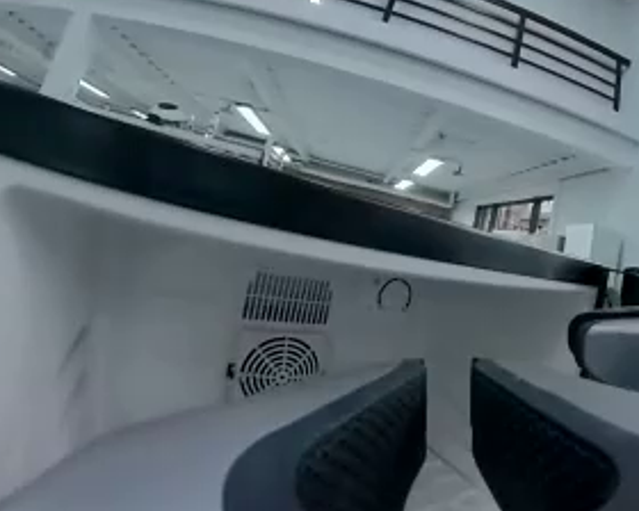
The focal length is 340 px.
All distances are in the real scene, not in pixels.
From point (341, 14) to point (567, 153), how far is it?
2394mm

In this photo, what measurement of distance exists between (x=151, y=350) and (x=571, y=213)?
3907 millimetres

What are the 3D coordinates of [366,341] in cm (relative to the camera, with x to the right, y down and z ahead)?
(5.0, 9.9, 40.0)

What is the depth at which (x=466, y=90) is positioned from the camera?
2.300 meters

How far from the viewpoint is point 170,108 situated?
2575 mm

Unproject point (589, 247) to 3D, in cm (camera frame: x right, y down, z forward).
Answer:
(223.8, 1.4, 232.5)

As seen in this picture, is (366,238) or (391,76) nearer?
(366,238)

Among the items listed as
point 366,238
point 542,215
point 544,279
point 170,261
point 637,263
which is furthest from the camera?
point 542,215

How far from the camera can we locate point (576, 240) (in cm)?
250.7

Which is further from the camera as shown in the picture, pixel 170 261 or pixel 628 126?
pixel 628 126

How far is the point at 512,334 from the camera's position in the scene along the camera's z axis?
0.297 meters

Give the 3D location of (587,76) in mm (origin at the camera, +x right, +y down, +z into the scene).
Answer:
(2400, -1649, 2240)

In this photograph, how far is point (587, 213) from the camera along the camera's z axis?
2.746 metres

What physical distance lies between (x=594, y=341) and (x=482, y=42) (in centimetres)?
313.4

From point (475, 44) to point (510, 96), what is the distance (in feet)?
1.939

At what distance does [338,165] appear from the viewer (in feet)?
18.311

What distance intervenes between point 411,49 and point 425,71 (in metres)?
0.208

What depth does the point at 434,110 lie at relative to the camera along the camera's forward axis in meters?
2.679

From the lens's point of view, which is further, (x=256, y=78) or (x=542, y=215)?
(x=542, y=215)

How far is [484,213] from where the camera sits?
486.4 centimetres

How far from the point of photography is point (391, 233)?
15.0cm

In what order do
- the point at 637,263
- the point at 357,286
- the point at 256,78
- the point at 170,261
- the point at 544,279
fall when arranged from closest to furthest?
the point at 544,279, the point at 170,261, the point at 357,286, the point at 637,263, the point at 256,78

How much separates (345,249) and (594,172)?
3793mm
